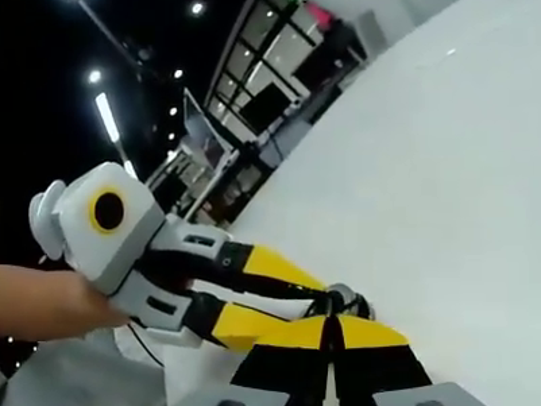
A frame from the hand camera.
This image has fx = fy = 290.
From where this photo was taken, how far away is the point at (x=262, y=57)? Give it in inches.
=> Approx. 133.5 inches.
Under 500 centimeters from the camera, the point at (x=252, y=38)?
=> Yes.
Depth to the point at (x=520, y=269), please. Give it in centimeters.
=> Approx. 8.0 centimeters.
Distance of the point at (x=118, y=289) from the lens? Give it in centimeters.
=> Approx. 16.8 centimeters.
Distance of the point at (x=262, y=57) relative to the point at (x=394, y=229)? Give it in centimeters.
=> Approx. 374.6 centimeters.
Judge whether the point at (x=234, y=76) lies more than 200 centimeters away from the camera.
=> Yes.
